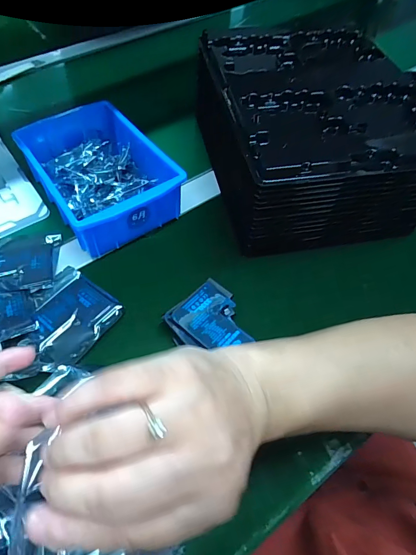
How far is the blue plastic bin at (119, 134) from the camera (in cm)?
42.8
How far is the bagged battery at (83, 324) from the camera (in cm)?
34.9
